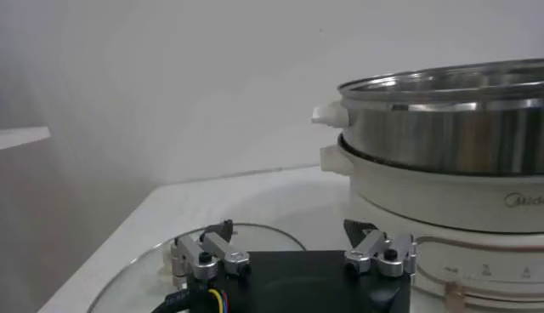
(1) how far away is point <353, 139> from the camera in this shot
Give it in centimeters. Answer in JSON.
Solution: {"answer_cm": 33.3}
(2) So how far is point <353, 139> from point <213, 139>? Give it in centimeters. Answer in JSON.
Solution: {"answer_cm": 45.5}
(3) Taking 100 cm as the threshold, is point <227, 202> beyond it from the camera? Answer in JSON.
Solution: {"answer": false}
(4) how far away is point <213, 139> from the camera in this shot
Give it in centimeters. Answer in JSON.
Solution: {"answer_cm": 71.3}
